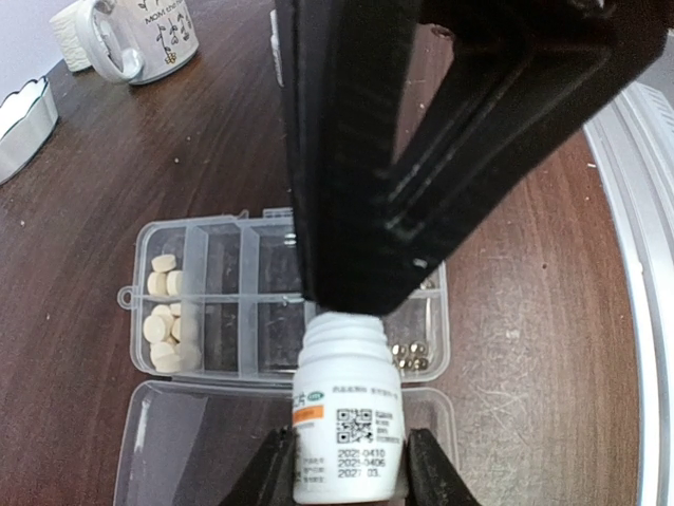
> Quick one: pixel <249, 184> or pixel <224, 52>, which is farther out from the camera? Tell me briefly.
Of pixel <224, 52> and pixel <249, 184>, the one farther from the camera is pixel <224, 52>.
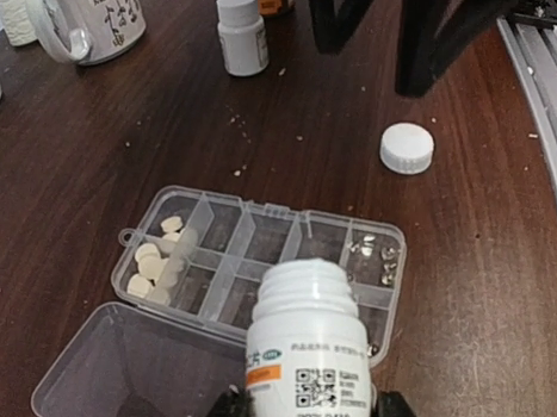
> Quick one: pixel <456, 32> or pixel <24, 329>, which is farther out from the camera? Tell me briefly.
Of pixel <24, 329> and pixel <456, 32>, the one farther from the camera is pixel <24, 329>.
